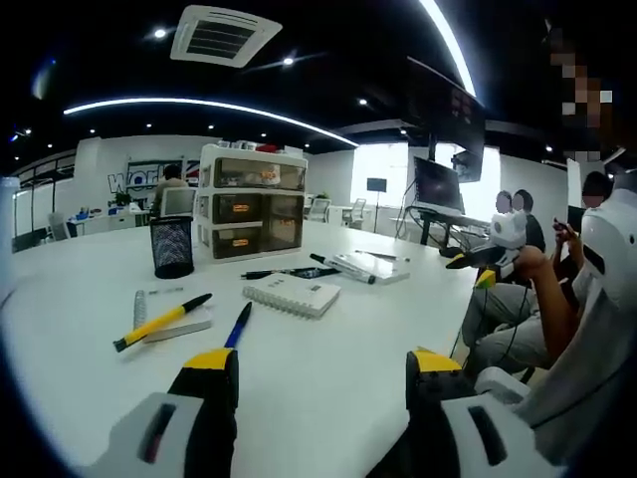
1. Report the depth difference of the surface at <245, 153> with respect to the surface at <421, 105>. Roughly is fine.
Approximately -296mm.
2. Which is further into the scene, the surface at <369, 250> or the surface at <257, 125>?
The surface at <257, 125>.
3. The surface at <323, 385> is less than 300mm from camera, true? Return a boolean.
True
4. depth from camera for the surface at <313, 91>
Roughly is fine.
Approximately 2884mm.
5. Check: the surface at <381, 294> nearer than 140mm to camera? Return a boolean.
False
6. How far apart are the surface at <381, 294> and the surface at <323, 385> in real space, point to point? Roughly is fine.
Approximately 201mm.
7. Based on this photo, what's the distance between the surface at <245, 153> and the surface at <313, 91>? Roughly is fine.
Approximately 3609mm.
